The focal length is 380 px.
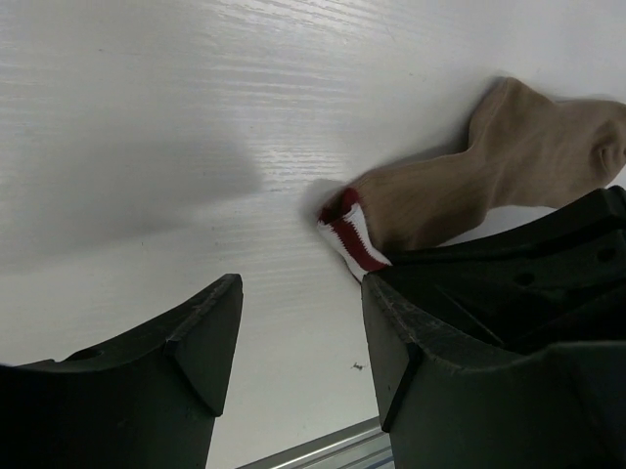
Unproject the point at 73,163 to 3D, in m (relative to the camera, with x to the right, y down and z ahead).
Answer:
(-0.090, -0.028, 0.140)

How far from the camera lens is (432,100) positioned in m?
0.202

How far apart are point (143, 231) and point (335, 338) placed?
0.145 meters

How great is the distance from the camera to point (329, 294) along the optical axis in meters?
0.234

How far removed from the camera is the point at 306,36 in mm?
157

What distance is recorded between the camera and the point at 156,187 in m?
0.158

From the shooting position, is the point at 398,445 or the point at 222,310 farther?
the point at 222,310

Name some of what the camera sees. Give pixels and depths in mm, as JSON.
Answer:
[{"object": "red-white cuff", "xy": [347, 231], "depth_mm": 201}]

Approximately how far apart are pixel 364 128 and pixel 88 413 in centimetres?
16.9

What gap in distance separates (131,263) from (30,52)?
0.085 meters

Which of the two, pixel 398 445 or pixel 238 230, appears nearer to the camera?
pixel 398 445

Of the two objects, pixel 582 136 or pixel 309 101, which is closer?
pixel 309 101

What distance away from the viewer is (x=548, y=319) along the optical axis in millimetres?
182

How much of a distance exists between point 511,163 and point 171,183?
20.4 centimetres

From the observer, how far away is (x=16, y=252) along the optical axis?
0.145m

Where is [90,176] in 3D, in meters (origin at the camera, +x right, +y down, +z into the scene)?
(-0.086, -0.024, 0.145)

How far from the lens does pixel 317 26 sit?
0.158 meters

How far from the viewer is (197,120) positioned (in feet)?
0.503
